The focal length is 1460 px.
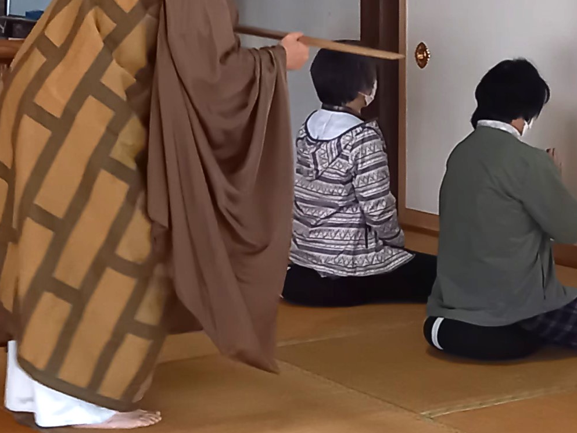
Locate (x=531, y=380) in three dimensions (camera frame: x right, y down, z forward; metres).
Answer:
(0.63, 0.42, 3.76)

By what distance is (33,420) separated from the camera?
3459mm

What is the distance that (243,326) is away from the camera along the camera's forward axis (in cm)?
336

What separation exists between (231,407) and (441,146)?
2.28 meters

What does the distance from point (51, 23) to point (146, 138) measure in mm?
352

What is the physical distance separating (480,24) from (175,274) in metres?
2.42

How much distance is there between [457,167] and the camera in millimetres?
3803

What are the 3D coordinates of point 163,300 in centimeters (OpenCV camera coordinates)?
(-28, 19, 337)

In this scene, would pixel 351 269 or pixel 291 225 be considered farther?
pixel 351 269

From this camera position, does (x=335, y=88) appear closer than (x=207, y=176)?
No

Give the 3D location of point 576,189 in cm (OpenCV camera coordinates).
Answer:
(101, -9, 508)

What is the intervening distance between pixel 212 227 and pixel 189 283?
136 millimetres

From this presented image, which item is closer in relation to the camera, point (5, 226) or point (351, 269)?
point (5, 226)

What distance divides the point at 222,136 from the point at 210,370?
2.69ft

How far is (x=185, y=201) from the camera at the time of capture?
10.8 ft

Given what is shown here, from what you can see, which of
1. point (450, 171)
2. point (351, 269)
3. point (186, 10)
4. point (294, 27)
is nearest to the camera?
point (186, 10)

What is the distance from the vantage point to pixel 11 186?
3.38 metres

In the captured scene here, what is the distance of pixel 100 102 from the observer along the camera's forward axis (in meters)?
3.28

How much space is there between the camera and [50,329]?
3.31m

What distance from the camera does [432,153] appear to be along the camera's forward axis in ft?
18.6

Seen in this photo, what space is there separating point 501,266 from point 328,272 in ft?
2.76

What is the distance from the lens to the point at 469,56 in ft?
17.8

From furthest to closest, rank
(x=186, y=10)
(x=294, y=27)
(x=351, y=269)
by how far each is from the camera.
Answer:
(x=294, y=27), (x=351, y=269), (x=186, y=10)
